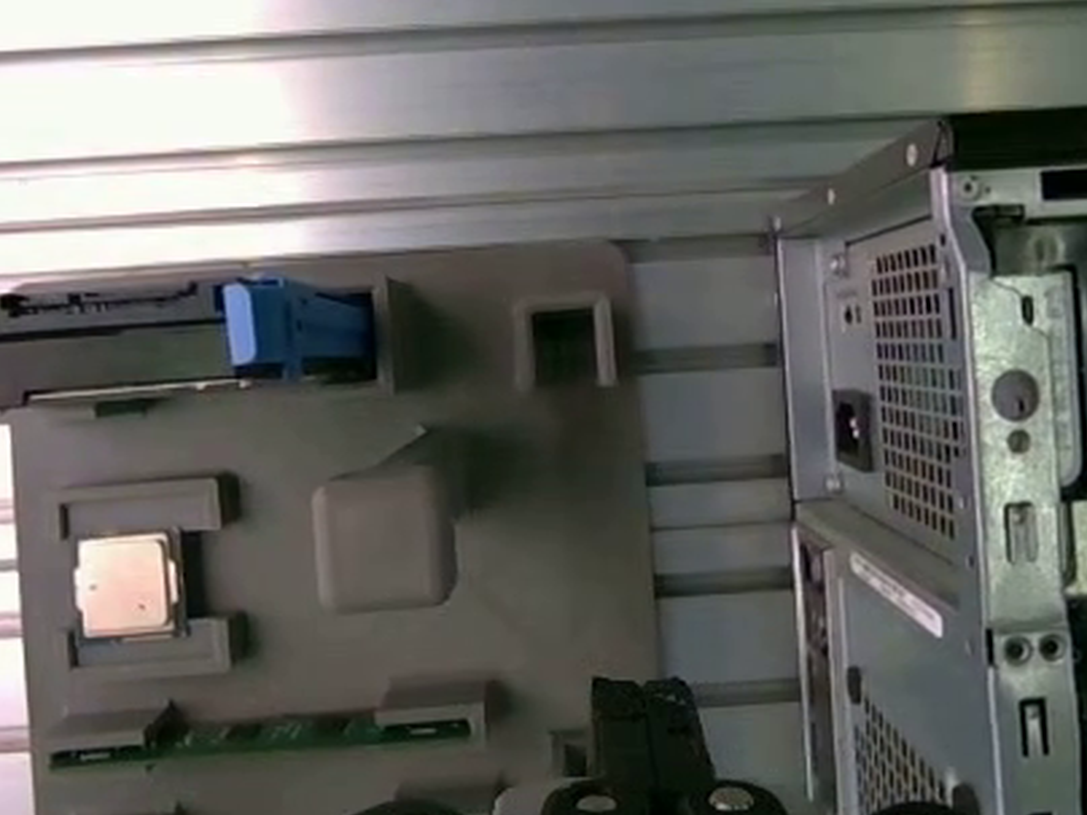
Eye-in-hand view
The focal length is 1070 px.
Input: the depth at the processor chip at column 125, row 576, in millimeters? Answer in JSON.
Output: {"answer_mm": 350}
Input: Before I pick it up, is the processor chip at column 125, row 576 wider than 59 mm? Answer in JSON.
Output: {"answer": false}
